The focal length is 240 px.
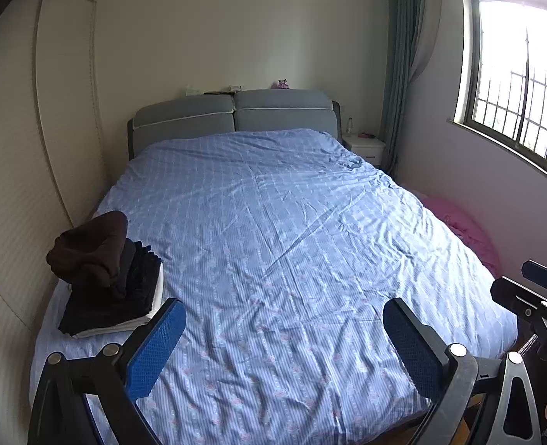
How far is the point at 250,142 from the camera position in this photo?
1.647 meters

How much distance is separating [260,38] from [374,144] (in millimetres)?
1573

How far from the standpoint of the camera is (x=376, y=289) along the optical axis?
0.647 m

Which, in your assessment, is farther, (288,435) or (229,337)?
(229,337)

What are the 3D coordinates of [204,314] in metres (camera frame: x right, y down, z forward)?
(-0.186, 0.241, 0.582)

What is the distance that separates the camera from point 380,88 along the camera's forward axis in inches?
85.15

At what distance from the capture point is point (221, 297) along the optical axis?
62.7 centimetres

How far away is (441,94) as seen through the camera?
1441mm

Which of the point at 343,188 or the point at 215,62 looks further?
the point at 215,62

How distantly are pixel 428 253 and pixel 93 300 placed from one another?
1.108 metres

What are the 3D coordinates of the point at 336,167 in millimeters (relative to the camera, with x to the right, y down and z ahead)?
(384, -340, 1406)

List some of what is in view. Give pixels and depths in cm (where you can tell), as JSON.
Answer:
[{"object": "brown folded garment", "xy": [90, 252]}, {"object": "white nightstand", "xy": [365, 149], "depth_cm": 220.6}, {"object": "grey headboard", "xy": [233, 118], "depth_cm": 186.2}, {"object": "blue bed", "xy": [287, 248], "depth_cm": 79.5}]

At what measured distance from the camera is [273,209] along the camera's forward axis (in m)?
0.987

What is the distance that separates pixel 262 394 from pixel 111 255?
456mm

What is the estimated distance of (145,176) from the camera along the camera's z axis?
1360 mm

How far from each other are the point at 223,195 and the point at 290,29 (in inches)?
73.85

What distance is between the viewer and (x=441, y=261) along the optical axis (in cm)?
72.1

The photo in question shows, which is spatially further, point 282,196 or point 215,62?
point 215,62
